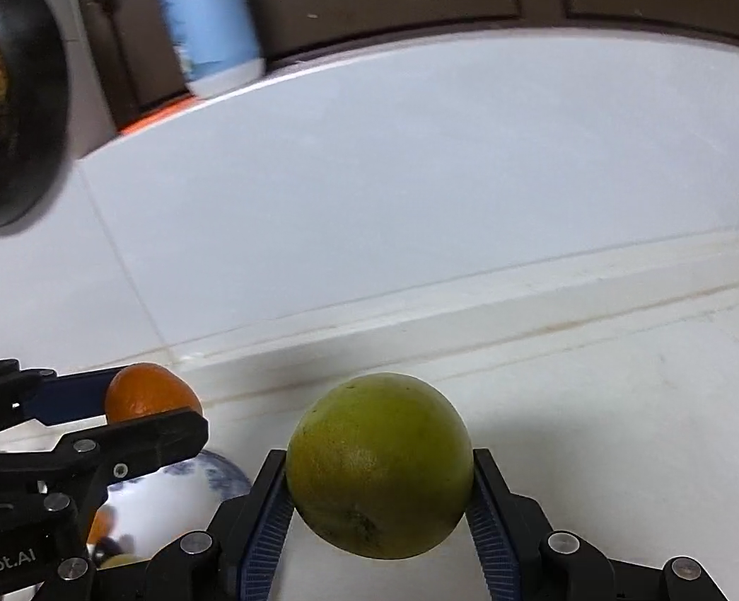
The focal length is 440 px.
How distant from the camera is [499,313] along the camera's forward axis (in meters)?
0.351

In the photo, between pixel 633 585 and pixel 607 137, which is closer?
pixel 633 585

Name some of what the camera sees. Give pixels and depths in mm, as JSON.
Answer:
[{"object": "plate", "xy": [175, 489], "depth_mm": 293}, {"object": "large green citrus fruit", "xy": [381, 466], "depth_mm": 88}]

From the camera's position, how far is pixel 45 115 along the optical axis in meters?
0.230

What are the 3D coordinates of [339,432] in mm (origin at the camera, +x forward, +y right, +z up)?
(94, -7, -29)

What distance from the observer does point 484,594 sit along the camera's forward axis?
0.627ft

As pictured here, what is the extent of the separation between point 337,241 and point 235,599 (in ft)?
0.928

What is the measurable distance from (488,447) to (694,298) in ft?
0.898

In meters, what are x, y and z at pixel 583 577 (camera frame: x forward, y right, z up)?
(0.058, 0.038, -0.047)

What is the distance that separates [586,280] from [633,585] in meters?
0.322

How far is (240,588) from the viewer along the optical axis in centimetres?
6.4

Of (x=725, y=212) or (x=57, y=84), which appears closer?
(x=57, y=84)

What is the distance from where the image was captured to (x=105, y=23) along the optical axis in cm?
27.0

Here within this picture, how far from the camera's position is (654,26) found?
28.9cm

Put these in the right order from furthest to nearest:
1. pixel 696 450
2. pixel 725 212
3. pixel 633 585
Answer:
pixel 725 212, pixel 696 450, pixel 633 585

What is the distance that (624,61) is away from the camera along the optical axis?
0.256 meters

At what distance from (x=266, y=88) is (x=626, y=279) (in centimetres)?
32.9

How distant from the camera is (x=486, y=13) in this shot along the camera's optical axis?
0.298 meters
